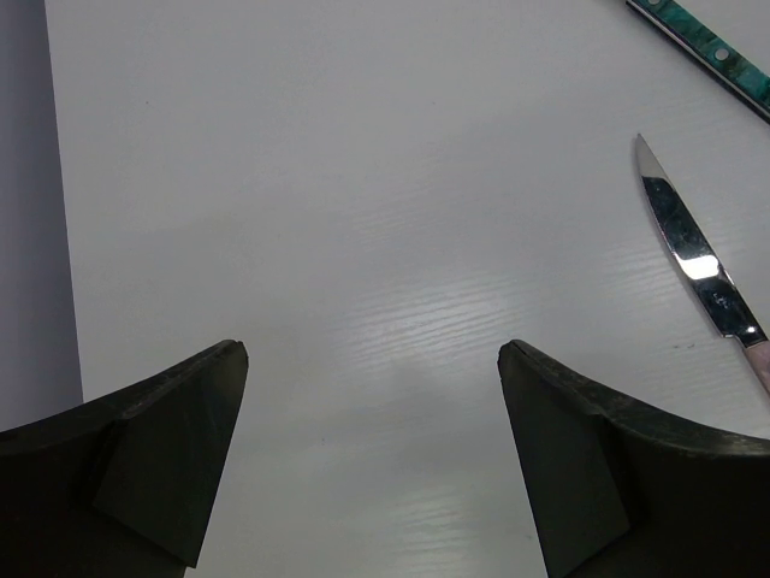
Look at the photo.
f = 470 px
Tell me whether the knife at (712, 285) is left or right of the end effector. right
